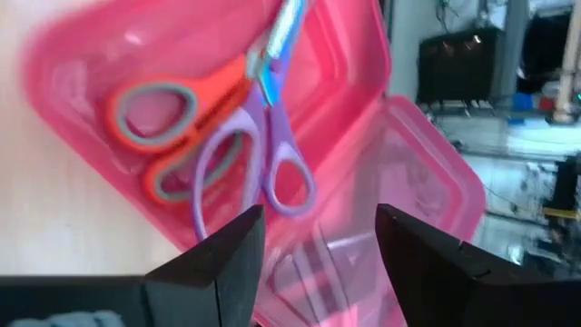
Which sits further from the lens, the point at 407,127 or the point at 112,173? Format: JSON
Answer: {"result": "point at 407,127"}
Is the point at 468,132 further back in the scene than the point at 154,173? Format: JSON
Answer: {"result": true}
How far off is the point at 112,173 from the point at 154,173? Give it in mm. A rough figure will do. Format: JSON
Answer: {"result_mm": 20}
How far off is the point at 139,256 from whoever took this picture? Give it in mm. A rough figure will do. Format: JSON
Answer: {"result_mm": 170}
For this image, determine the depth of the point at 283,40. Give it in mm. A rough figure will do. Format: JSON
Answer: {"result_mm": 200}
